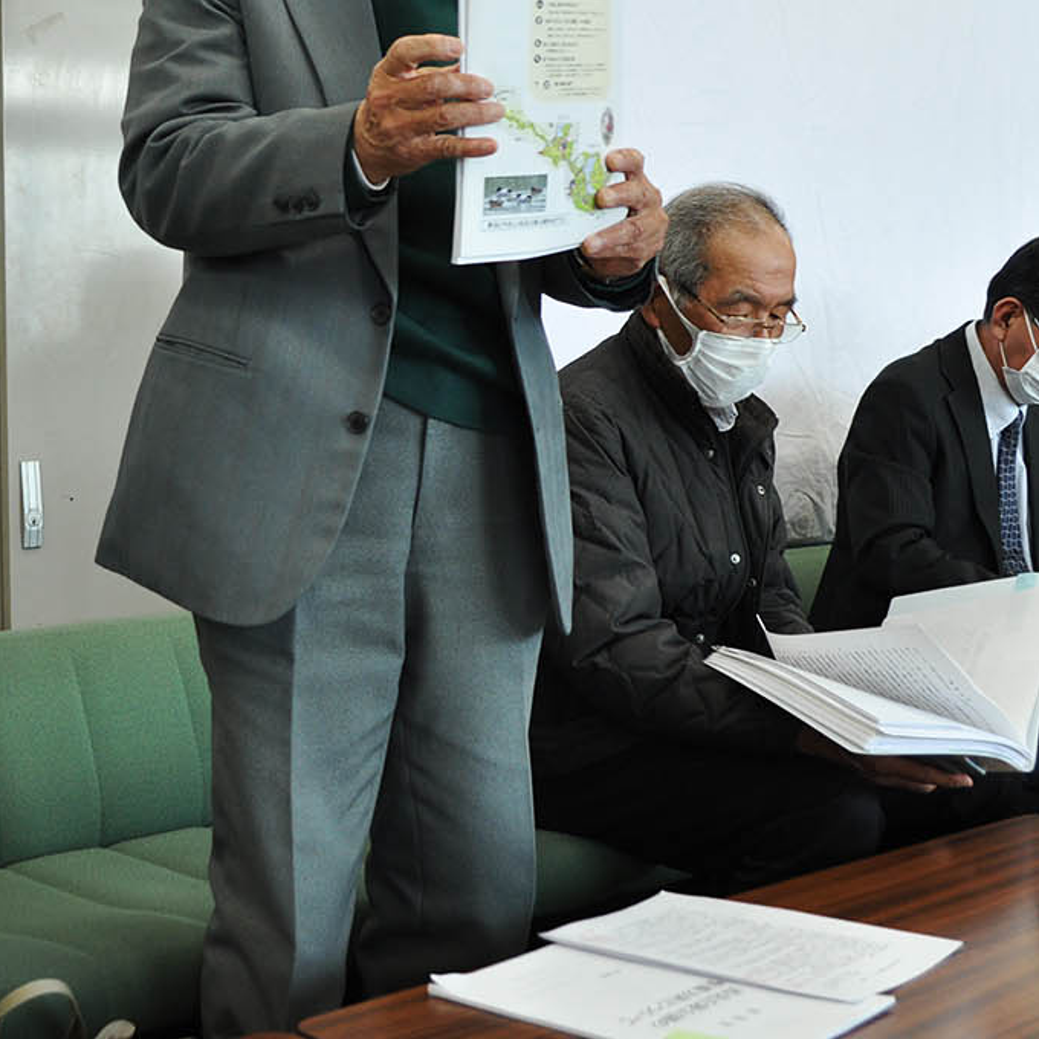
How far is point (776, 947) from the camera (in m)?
1.330
